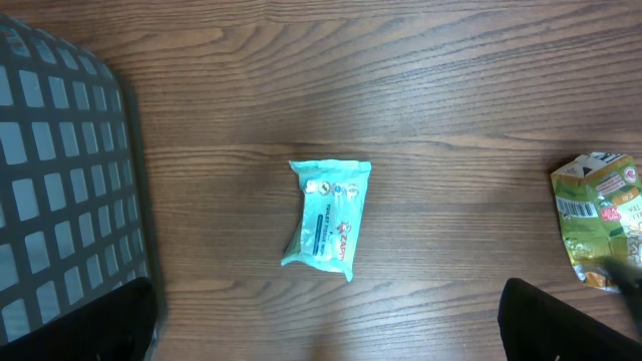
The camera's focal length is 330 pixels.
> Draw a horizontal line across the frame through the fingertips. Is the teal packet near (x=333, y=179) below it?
No.
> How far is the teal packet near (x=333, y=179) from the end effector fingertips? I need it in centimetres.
I estimate 25.0 cm.
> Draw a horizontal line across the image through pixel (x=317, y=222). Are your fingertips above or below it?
In the image, the fingertips are below pixel (x=317, y=222).
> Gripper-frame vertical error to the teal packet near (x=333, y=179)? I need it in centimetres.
For the arm to point straight at the teal packet near (x=333, y=179), its up/down shift in the gripper frame is 7.8 cm down.
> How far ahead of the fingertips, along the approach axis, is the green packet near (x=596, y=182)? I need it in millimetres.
196 mm along the approach axis.
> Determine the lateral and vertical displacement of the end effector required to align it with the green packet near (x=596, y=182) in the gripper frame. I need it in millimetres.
It's 251 mm to the right and 59 mm down.
